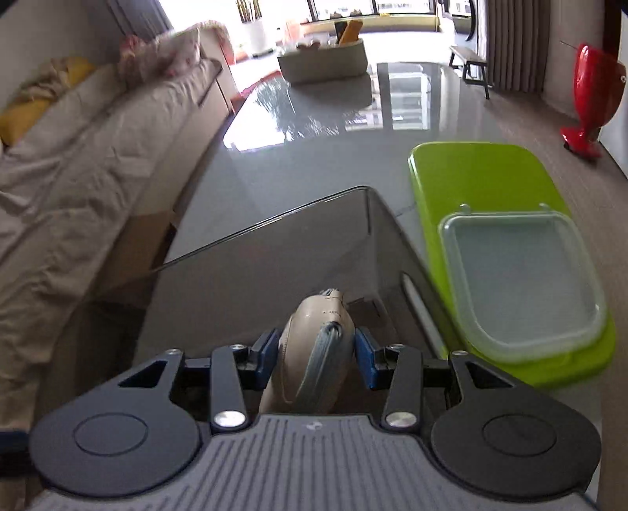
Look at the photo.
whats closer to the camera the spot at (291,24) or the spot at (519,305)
The spot at (519,305)
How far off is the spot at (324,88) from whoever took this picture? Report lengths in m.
0.645 m
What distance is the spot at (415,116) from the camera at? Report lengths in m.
0.500 m
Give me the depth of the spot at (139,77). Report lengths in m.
1.153 m
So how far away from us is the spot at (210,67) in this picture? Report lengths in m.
1.167 m
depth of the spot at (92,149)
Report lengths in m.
0.780 m
